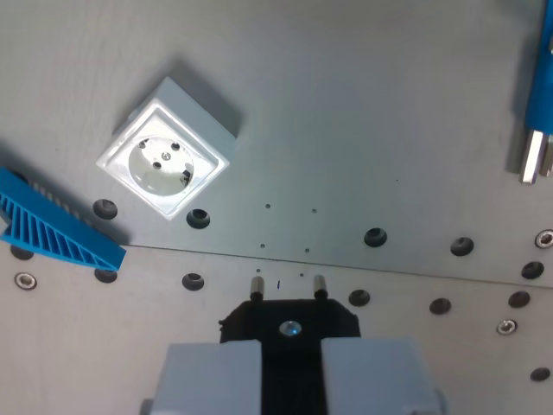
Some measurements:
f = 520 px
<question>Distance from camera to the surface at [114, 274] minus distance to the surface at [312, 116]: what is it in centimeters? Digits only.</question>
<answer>5.8</answer>
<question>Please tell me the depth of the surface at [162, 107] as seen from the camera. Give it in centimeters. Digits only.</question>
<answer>31.6</answer>
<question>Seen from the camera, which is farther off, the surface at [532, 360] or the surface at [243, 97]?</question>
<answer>surface at [532, 360]</answer>
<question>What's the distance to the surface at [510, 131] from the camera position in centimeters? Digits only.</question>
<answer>37.7</answer>
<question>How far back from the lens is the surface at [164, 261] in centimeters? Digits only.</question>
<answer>42.1</answer>
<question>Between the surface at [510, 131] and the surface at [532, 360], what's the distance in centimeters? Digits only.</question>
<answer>22.3</answer>
